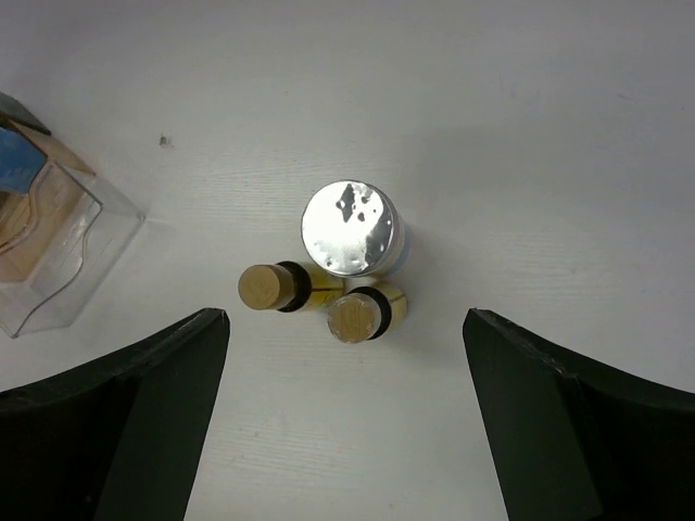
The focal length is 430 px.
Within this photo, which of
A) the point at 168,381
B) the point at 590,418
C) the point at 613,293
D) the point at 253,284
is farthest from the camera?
the point at 613,293

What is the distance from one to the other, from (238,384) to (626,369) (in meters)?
0.340

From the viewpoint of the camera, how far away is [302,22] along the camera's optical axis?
0.420 meters

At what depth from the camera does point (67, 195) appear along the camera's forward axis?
1.468 ft

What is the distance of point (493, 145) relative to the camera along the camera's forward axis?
1.230ft

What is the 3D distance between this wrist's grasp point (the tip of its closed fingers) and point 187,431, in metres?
0.060

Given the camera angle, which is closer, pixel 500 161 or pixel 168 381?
pixel 168 381

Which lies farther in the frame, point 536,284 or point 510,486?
point 536,284

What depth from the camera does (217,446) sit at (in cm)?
41.6

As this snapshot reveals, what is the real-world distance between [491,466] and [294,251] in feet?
0.841

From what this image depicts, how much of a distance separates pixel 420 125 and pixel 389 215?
181mm

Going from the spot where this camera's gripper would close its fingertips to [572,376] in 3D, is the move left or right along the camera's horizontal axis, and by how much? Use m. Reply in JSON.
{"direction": "right", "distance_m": 0.045}

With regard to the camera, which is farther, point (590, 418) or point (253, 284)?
point (253, 284)

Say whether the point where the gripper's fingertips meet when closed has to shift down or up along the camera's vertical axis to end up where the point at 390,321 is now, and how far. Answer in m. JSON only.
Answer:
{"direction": "down", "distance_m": 0.021}

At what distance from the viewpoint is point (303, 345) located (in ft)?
1.322

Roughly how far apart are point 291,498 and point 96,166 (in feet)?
1.313

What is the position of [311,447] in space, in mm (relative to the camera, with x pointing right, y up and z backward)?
(-30, -176, -396)

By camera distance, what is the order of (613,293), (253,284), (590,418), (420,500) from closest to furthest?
(590,418) < (253,284) < (613,293) < (420,500)

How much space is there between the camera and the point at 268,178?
41.9 cm

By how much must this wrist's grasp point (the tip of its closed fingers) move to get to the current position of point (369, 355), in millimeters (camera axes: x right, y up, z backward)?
(24, -67, -240)

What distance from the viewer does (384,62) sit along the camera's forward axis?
0.400 metres

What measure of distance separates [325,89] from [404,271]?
0.627ft

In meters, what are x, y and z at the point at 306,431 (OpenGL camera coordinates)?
(-0.034, -0.161, -0.398)

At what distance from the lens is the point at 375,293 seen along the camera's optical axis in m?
0.283

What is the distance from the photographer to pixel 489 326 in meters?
0.126

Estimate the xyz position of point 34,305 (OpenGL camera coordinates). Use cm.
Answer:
(-34.5, -5.2, -47.2)

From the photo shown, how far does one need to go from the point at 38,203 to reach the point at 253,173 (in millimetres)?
216
